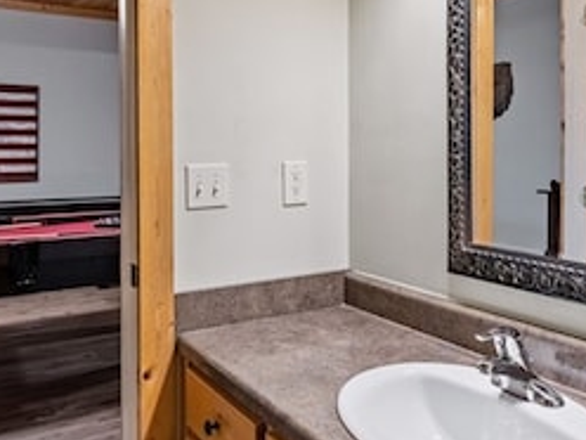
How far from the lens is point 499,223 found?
1.43 metres

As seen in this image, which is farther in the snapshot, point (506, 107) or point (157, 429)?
point (157, 429)

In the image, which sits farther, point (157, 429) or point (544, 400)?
point (157, 429)

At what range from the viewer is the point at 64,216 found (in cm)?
434

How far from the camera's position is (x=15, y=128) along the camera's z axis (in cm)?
545

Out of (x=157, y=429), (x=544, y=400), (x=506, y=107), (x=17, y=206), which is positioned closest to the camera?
(x=544, y=400)

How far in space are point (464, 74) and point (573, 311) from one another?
59 centimetres

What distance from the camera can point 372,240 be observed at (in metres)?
1.83

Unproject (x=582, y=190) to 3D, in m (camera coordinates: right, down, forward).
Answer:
(0.59, -0.07, 1.25)

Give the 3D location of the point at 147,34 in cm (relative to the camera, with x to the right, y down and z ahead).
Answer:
(-36, -47, 150)

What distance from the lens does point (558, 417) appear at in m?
1.13

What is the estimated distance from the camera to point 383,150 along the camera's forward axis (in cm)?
176

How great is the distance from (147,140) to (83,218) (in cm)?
286

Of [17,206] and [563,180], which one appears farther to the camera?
[17,206]

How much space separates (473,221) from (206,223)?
692 millimetres

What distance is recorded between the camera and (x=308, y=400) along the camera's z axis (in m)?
1.21

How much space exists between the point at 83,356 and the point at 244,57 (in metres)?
2.86

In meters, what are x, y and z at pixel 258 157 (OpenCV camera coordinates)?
(-0.09, -0.19, 1.74)

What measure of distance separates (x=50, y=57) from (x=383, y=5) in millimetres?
4656

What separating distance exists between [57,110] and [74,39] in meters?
0.68

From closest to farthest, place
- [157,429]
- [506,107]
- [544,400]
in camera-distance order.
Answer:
[544,400] → [506,107] → [157,429]

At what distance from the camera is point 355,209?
1.88m

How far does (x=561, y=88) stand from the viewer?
127cm
